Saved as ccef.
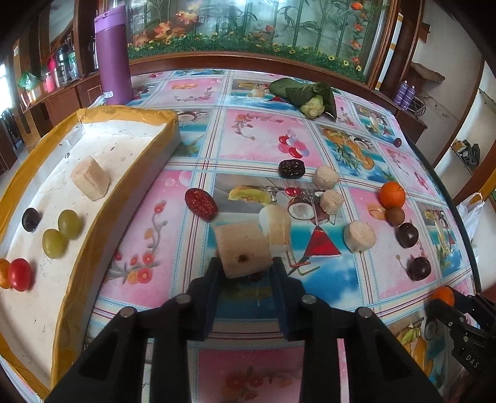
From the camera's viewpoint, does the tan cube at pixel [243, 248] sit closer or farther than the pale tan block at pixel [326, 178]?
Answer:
closer
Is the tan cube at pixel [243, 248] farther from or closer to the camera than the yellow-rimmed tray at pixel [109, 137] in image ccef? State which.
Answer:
closer
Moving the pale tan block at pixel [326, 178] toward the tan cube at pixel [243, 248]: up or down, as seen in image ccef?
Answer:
down
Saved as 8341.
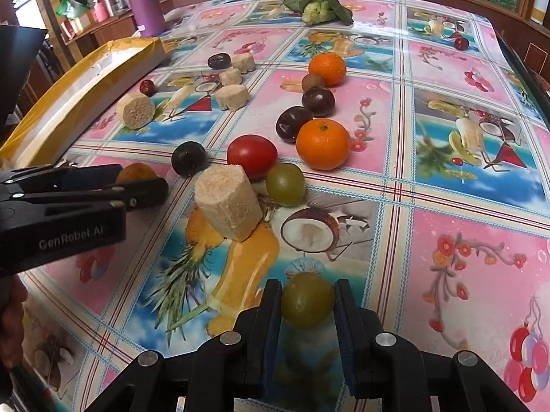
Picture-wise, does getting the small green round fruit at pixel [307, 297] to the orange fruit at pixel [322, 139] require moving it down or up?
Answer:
up
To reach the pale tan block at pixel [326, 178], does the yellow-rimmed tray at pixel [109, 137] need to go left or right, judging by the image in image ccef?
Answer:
right
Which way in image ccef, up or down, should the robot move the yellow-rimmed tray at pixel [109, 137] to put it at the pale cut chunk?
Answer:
down
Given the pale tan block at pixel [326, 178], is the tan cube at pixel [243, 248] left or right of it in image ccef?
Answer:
left
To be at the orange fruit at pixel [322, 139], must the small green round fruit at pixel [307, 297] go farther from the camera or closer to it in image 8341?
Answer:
farther
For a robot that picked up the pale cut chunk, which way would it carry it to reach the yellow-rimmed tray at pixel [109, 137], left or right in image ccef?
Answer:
left
